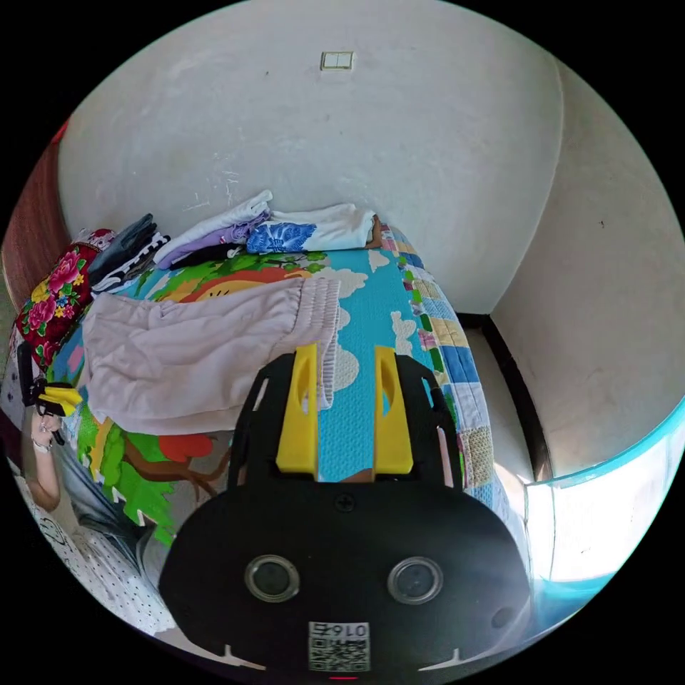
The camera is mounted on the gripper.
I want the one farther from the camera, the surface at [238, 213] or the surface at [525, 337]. The farther one is the surface at [525, 337].
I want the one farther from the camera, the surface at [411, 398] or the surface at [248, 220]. The farther one is the surface at [248, 220].
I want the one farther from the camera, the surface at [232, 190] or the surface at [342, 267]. The farther one is the surface at [232, 190].
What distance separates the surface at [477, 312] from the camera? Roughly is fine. Depth: 1230 millimeters.
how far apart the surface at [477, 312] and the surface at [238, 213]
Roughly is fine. That's roughly 1475 millimeters.
